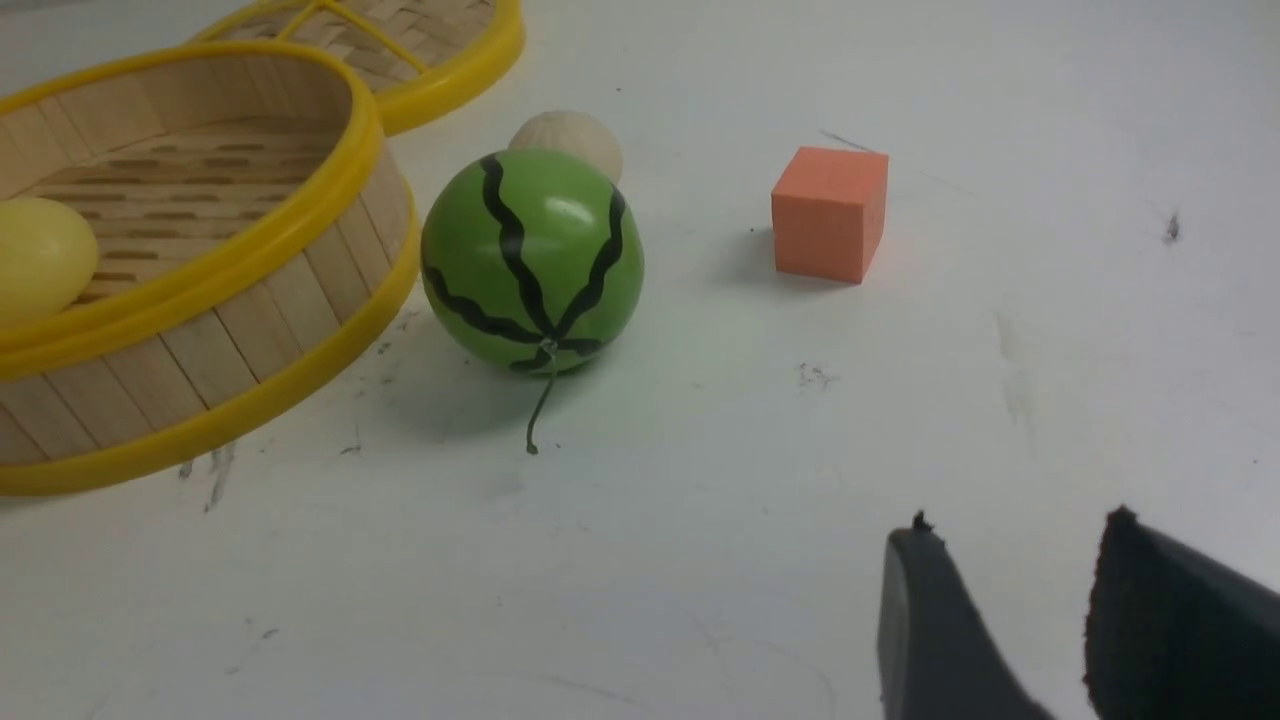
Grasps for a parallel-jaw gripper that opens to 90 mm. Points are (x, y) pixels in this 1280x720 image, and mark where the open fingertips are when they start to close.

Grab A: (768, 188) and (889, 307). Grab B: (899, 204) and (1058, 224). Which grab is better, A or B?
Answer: A

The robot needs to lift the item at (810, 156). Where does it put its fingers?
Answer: [[763, 228], [910, 245]]

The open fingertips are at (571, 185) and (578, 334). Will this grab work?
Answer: Yes

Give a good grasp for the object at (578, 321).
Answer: [[409, 288], [657, 236]]

